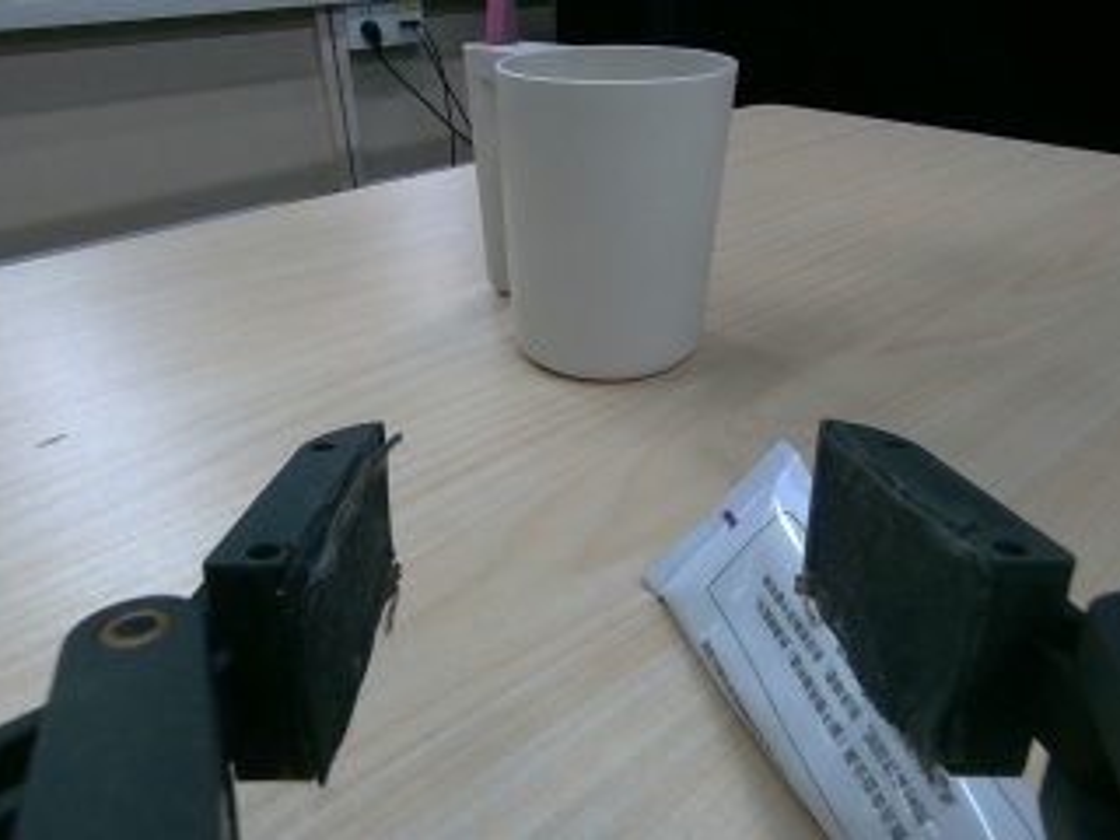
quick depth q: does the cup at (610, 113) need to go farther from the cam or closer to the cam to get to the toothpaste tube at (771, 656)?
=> closer
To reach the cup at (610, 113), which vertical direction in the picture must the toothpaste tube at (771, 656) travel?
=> up
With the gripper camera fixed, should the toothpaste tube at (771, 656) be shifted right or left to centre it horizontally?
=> left
